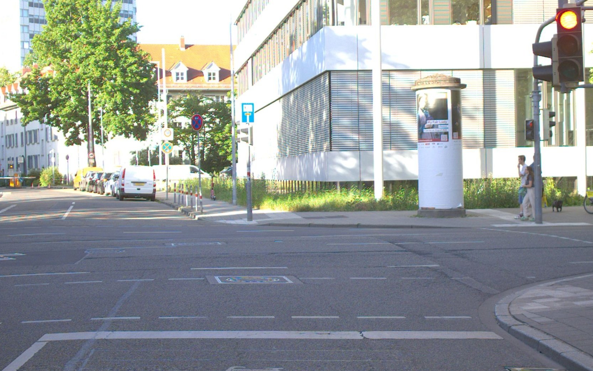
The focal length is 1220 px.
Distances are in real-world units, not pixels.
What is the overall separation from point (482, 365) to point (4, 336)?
15.4 ft

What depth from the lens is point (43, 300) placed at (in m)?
14.7

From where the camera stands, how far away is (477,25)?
4752 cm

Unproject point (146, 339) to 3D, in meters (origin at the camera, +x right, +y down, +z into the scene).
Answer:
(-1.39, 1.41, 11.20)

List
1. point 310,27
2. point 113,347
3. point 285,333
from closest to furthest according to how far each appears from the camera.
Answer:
point 113,347 → point 285,333 → point 310,27

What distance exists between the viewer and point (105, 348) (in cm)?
1060

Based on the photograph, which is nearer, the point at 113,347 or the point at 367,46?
the point at 113,347

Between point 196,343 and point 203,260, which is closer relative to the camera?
point 196,343

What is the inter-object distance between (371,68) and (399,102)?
1.77m

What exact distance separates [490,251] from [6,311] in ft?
35.4

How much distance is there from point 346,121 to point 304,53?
10716 millimetres

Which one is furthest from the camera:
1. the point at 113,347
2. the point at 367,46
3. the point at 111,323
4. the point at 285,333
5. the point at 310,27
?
the point at 310,27

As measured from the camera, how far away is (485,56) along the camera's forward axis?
47548mm

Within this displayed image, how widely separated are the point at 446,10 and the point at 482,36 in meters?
1.71

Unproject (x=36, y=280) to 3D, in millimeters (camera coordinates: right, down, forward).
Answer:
(-3712, 1353, 17335)

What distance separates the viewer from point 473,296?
15.0 m

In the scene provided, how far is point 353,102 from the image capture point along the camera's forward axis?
4712 cm

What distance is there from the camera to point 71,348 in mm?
10615

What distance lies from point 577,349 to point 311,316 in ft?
10.9

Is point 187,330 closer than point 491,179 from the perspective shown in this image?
Yes

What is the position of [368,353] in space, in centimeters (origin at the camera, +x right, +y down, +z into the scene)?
(63, 145, 1052)

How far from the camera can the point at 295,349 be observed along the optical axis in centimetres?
1063

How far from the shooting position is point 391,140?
142 ft
